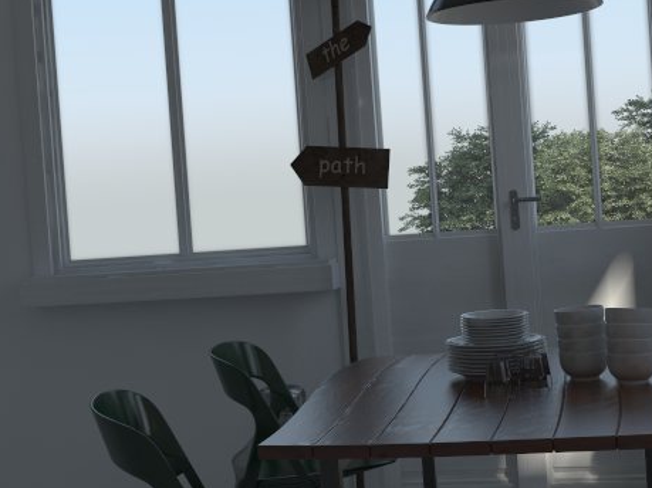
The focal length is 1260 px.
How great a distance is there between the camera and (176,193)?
19.4 feet

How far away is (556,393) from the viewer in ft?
11.2

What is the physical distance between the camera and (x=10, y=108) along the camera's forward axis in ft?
19.7

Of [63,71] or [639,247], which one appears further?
[63,71]

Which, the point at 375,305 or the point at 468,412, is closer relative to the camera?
the point at 468,412

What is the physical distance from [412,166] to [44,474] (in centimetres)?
230

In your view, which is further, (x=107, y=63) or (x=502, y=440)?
(x=107, y=63)

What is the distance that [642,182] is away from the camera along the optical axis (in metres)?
5.46

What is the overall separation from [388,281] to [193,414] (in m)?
1.11

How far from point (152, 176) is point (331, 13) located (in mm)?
1170

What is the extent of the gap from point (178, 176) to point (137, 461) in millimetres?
2912

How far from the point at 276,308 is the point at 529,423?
113 inches

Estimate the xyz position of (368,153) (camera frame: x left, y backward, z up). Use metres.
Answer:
(-0.19, -5.46, 0.39)

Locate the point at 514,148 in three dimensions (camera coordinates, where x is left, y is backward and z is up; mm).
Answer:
(-828, -5496, 420)

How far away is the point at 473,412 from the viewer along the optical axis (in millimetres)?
3234

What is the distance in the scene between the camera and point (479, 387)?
3.60 metres

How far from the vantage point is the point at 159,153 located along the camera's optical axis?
593 centimetres

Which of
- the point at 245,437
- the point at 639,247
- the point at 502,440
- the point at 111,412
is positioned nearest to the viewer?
the point at 502,440

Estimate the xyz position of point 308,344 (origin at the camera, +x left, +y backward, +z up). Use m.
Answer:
(0.08, -5.75, -0.46)

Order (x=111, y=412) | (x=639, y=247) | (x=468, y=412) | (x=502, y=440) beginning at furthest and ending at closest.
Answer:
1. (x=639, y=247)
2. (x=111, y=412)
3. (x=468, y=412)
4. (x=502, y=440)

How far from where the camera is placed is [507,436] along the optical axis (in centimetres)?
284

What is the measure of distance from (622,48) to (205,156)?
196 centimetres

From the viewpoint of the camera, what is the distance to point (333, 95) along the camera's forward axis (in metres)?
5.66
